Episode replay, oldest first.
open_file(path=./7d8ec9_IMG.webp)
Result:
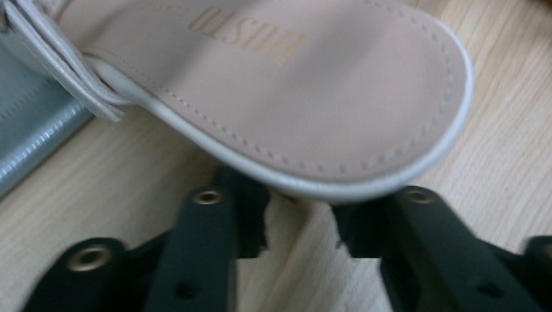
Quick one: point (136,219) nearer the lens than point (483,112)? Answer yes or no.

Yes.

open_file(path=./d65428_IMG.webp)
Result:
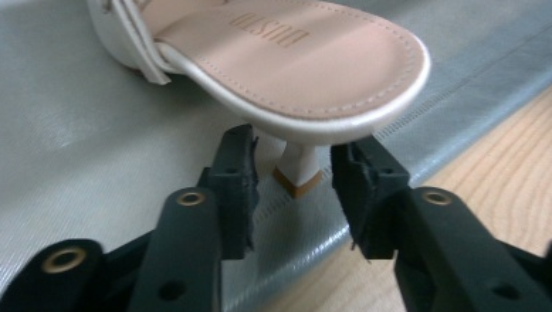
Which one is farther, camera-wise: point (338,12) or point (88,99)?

Point (88,99).

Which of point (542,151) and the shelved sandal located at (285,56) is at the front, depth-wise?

The shelved sandal located at (285,56).

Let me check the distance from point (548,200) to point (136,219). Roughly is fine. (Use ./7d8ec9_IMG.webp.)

~0.16 meters.

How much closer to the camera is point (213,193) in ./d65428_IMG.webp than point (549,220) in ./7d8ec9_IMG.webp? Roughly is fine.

0.04 meters.

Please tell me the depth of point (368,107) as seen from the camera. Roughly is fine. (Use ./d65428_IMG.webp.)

~0.07 meters.

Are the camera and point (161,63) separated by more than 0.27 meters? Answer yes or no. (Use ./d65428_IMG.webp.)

No.

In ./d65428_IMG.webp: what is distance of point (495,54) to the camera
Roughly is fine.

~0.18 meters.

